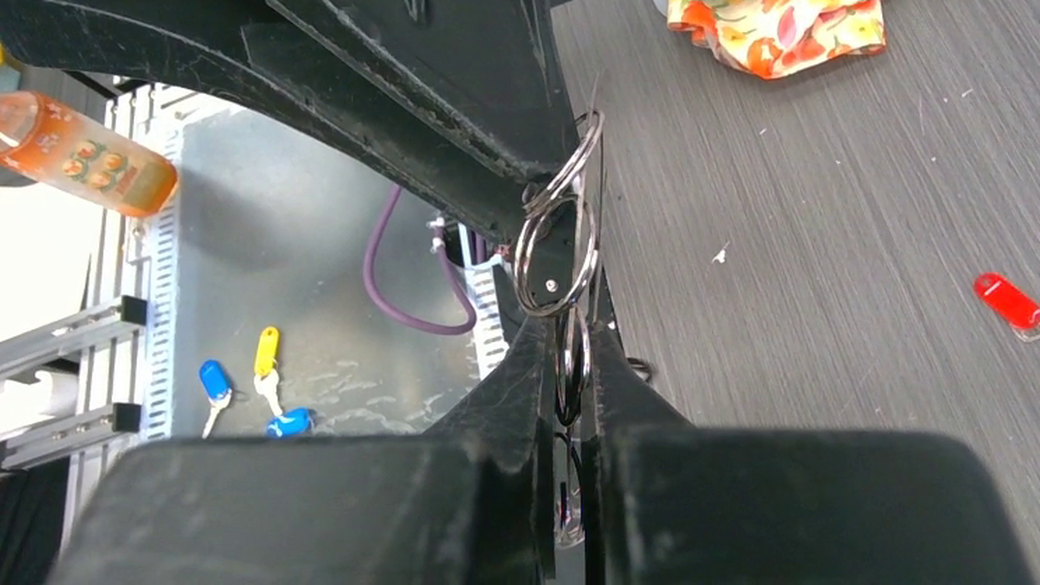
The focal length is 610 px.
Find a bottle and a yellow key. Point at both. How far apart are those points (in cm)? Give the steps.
Bottle: at (63, 151), depth: about 58.0 cm
Yellow key: at (268, 339), depth: about 59.5 cm
Gap across the image: about 26.8 cm
Depth gap = 59.5 - 58.0 = 1.5 cm
Distance = sqrt(gap across the image^2 + depth gap^2) = sqrt(26.8^2 + 1.5^2) = 26.8 cm
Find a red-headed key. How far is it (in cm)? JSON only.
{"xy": [1008, 302], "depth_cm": 43.9}
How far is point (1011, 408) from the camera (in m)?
0.42
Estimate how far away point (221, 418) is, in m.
0.59
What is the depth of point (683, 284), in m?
0.51
